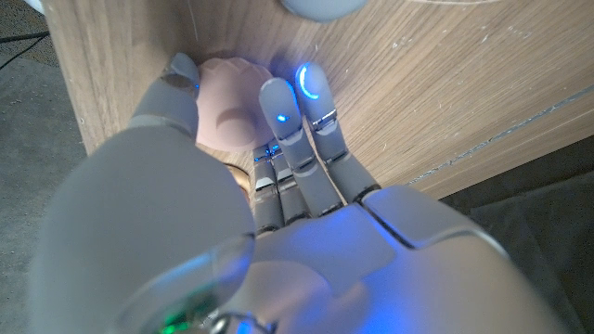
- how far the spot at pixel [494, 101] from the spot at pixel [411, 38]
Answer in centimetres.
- Straight line: 16.1 centimeters.
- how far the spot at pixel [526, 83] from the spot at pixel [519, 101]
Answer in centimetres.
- Straight line: 3.5 centimeters.
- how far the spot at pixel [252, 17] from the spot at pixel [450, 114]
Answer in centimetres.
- Straight line: 22.9 centimeters.
